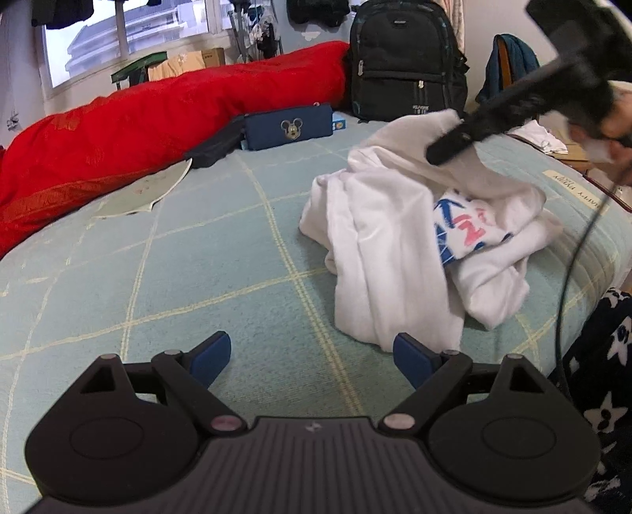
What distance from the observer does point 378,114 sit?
2.376ft

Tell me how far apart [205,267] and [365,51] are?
743 mm

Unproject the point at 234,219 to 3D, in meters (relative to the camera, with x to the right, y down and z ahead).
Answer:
(-0.097, -0.058, 0.349)

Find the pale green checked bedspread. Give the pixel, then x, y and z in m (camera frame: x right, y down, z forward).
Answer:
(177, 276), at (-0.135, 0.010, 0.272)

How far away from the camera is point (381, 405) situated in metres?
0.16

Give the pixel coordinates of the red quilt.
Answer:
(157,118)

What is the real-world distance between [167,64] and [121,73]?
1.245ft

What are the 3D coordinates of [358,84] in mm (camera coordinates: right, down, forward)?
(124, -512, 709)

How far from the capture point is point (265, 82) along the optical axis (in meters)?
0.68

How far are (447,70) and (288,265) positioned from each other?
0.74 meters

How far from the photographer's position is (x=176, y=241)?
0.33m

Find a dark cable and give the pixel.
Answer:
(565,285)

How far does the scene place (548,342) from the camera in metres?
0.18

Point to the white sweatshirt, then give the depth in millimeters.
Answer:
(399, 245), 192 millimeters

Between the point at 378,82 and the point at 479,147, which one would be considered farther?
the point at 378,82

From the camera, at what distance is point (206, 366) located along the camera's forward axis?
0.379 feet

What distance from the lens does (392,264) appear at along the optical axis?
0.19 m

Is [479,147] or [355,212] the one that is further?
[479,147]

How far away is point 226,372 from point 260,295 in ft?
0.25

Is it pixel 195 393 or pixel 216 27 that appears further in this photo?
pixel 216 27

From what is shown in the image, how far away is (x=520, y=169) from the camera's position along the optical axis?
44.1 centimetres
